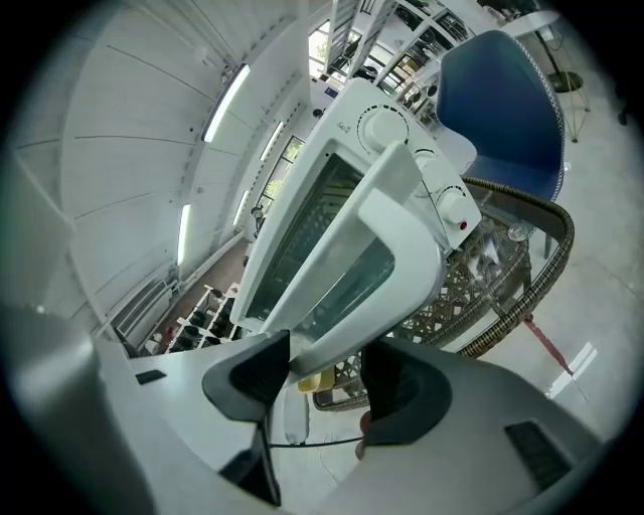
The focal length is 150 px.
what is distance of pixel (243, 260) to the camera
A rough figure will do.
about 4.7 metres
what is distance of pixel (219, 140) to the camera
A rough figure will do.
about 2.1 metres
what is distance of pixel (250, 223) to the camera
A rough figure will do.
about 4.7 metres
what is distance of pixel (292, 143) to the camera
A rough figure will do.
about 4.0 metres
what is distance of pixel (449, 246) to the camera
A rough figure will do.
about 0.2 metres
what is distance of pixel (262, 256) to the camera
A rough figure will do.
about 0.2 metres
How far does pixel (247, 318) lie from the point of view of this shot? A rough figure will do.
about 0.3 metres
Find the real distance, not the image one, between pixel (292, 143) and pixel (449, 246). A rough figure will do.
about 5.4 metres
